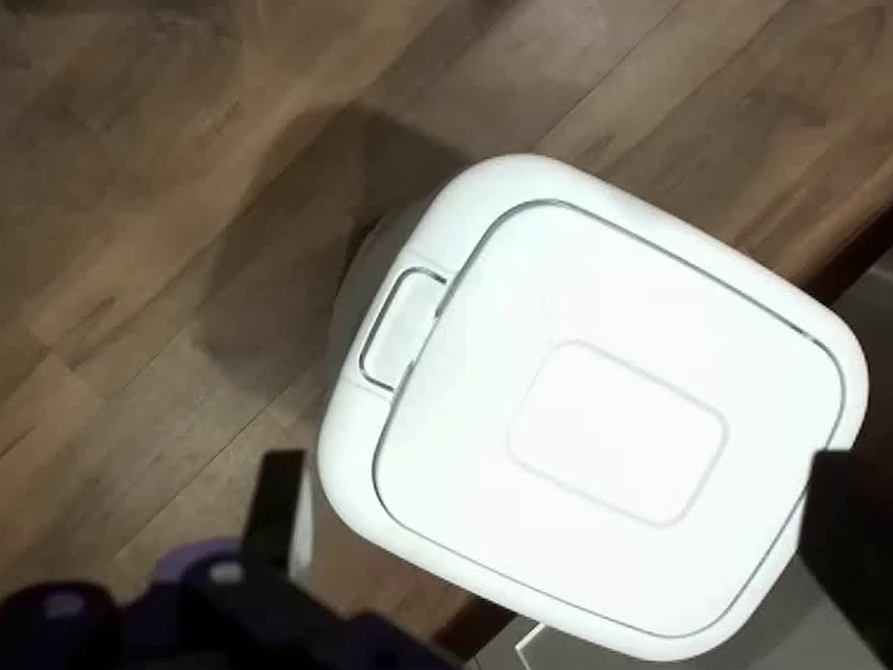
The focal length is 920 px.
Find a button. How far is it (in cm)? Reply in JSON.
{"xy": [406, 326], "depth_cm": 62.7}
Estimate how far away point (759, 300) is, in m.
0.673
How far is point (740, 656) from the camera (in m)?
1.032
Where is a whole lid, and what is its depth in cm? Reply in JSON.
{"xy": [625, 323], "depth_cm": 65.2}
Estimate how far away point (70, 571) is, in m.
1.281
